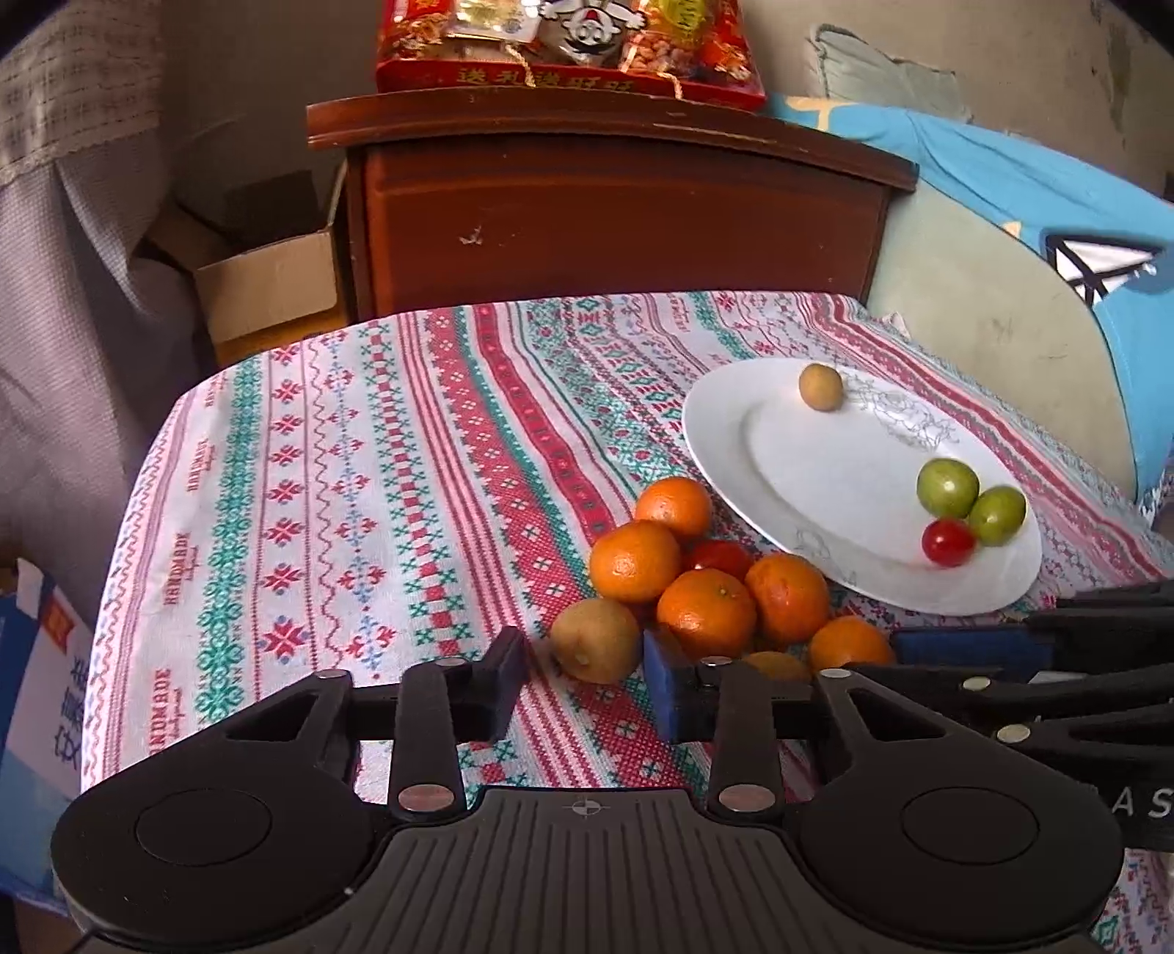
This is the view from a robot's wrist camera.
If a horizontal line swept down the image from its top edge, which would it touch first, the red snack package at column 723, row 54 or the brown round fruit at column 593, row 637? the red snack package
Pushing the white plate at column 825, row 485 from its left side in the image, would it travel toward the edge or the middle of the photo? the edge
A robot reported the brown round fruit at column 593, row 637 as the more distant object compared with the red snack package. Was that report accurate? no
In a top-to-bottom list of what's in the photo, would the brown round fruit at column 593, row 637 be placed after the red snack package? yes
